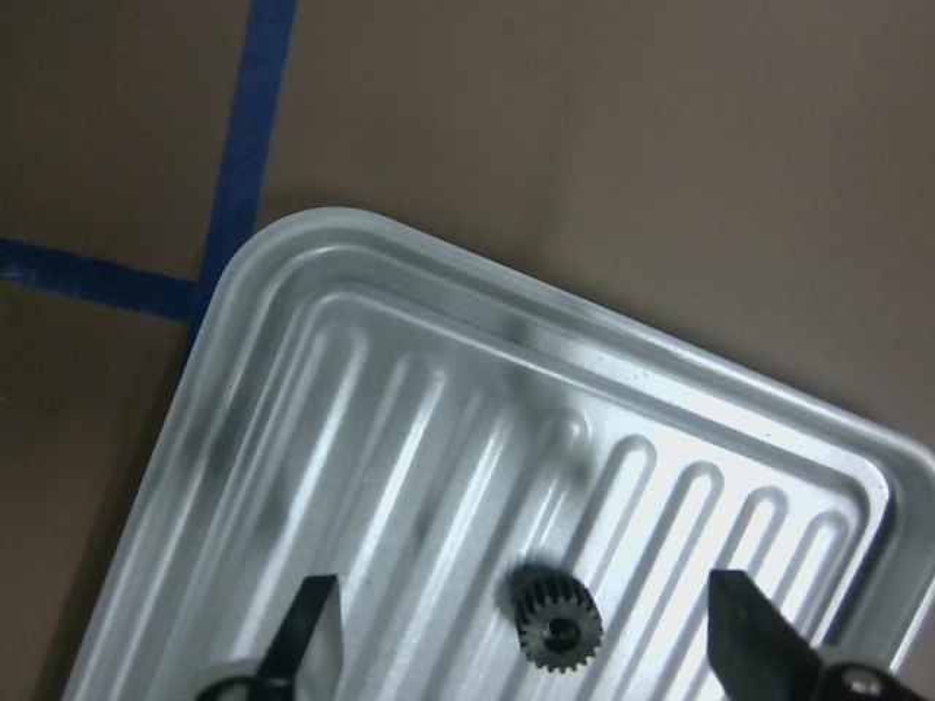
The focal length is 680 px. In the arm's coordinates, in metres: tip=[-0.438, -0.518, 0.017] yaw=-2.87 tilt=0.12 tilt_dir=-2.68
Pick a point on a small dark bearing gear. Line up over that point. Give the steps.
Small dark bearing gear: at (560, 628)
Where the gripper would land: (507, 565)
Offset right in the picture ≈ 0.012 m
Offset up in the picture ≈ -0.015 m
Picture right, in the arm's axes = (cos(yaw), sin(yaw)) = (cos(-2.87), sin(-2.87)) = (-0.963, -0.268)
Picture up, in the arm's axes = (-sin(yaw), cos(yaw)) = (0.268, -0.963)
Move = offset right × picture right + offset up × picture up = 0.012 × (-0.963, -0.268) + (-0.015) × (0.268, -0.963) = (-0.016, 0.011) m
Goal = tip + move = (-0.438, -0.518) + (-0.016, 0.011) = (-0.454, -0.507) m
Distance to move = √((-0.016)² + 0.011²) = 0.019 m
Lined up before moving (within 0.02 m)? 0.019 < 0.02, so yes
